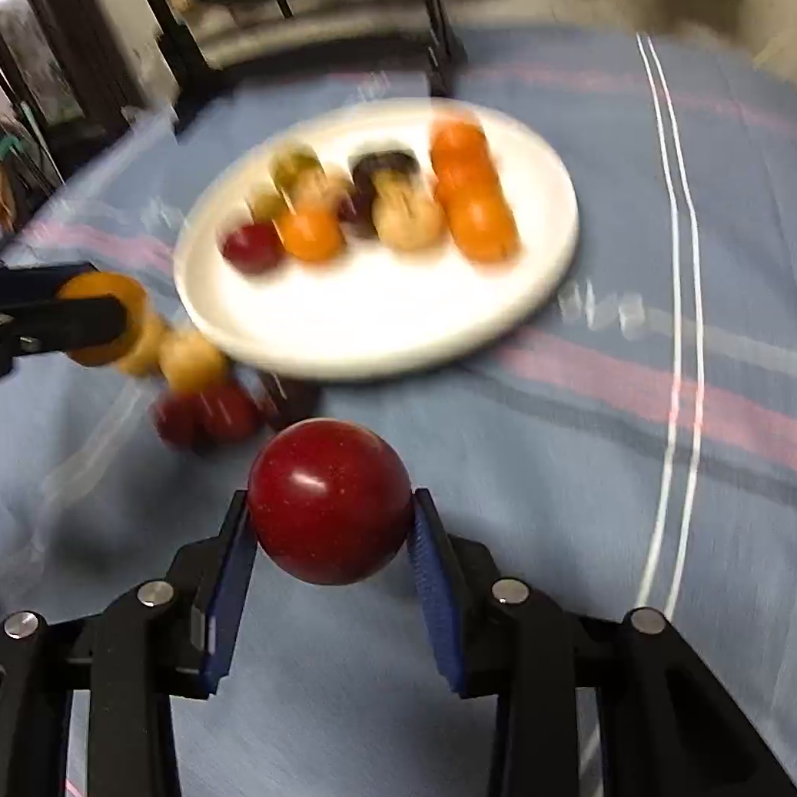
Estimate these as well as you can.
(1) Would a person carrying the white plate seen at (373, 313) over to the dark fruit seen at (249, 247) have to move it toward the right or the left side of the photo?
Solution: left
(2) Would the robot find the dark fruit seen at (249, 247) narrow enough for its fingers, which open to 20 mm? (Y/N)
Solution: N
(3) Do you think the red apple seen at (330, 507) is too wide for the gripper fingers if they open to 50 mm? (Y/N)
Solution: N
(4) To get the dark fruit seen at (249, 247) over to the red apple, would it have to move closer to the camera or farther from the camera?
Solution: closer
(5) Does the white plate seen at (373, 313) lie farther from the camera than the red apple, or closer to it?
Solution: farther
